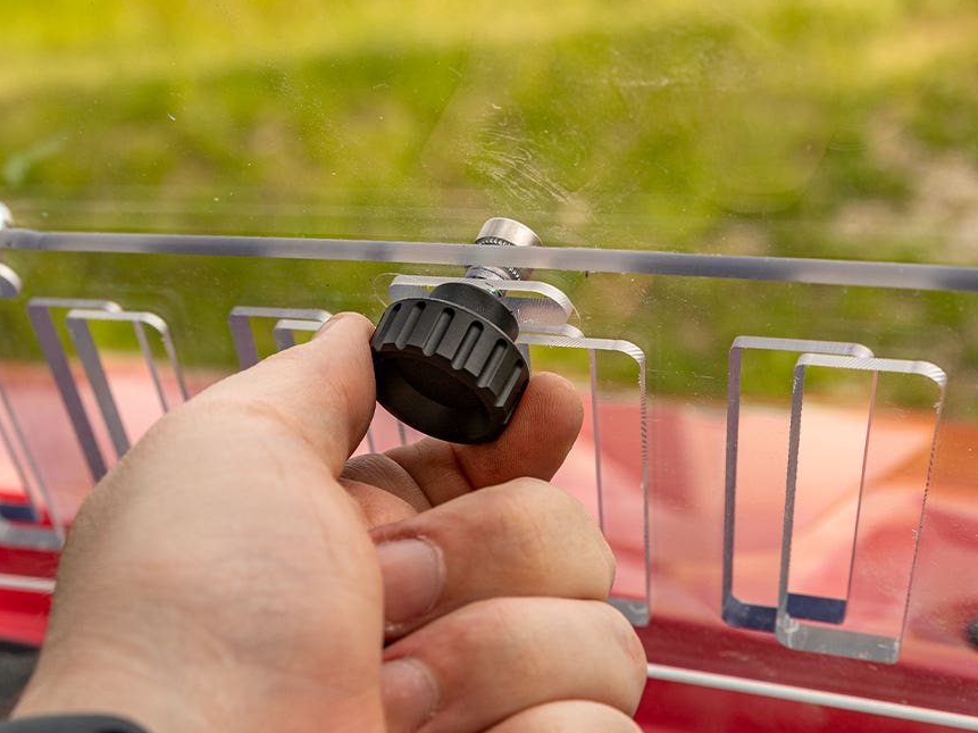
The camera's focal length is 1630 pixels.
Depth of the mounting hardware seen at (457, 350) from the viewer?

~30.9 cm

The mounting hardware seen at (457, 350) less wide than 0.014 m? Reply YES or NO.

NO

